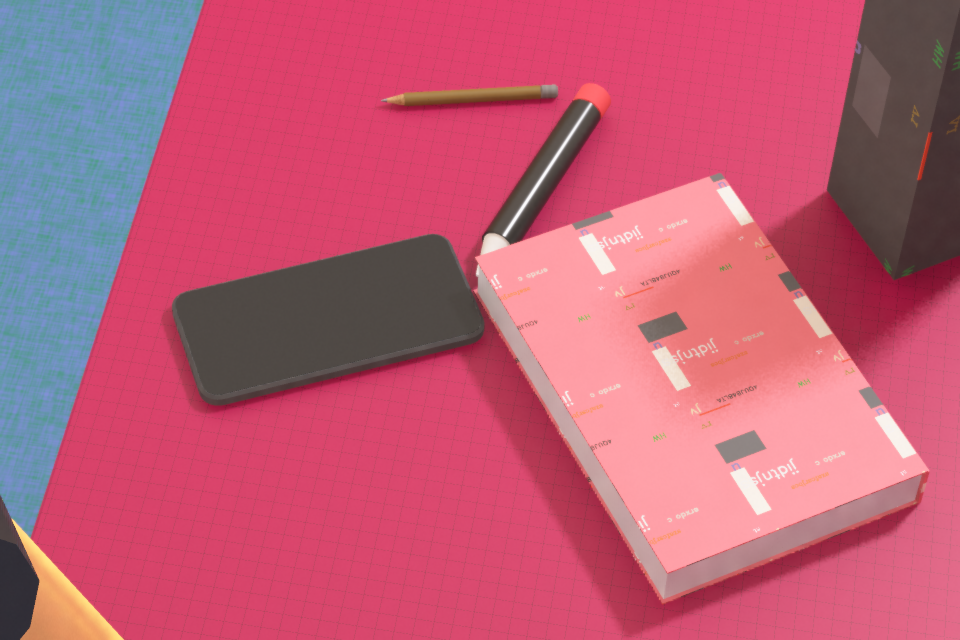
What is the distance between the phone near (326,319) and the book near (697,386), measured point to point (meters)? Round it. 0.2 m
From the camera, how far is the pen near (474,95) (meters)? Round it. 1.5 m
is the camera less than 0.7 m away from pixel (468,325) nope
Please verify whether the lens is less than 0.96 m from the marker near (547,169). nope
